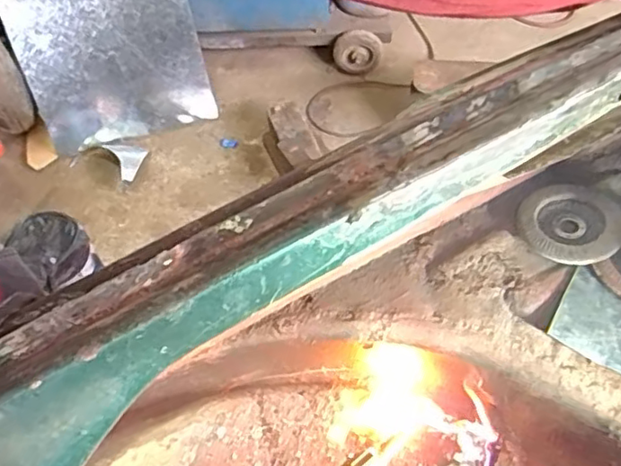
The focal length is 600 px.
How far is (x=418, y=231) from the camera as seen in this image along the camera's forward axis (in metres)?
0.543

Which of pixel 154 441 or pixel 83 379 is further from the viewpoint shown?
pixel 154 441

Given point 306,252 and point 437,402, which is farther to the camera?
point 437,402

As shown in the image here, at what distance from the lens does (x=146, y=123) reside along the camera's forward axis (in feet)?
6.132

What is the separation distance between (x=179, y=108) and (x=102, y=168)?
28.2 cm

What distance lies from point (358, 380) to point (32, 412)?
0.389 meters

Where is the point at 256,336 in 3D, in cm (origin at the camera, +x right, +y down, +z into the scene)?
(-4.4, 8.5, 49.8)

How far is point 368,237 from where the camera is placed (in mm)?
275

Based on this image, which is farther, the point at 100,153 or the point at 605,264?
the point at 100,153

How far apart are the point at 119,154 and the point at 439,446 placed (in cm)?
140.7

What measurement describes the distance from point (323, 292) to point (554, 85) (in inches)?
10.77

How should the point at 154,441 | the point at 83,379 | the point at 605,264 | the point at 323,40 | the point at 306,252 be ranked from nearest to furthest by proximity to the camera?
the point at 83,379, the point at 306,252, the point at 605,264, the point at 154,441, the point at 323,40

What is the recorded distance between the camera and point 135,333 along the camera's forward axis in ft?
0.770

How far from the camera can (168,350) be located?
0.252 m

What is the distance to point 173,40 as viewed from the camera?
1725 mm

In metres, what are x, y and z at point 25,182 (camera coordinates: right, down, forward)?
(-0.819, -0.146, 1.755)

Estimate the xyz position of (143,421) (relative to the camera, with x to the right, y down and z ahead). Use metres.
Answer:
(-0.145, 0.164, 0.528)

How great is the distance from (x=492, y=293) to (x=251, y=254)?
1.029 ft

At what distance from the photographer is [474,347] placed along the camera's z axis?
1.593 ft

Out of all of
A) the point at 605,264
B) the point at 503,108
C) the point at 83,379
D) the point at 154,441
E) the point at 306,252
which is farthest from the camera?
the point at 154,441

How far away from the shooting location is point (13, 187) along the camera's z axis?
68.19 inches

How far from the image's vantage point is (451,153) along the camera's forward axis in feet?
0.901

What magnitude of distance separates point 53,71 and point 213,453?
1439 mm
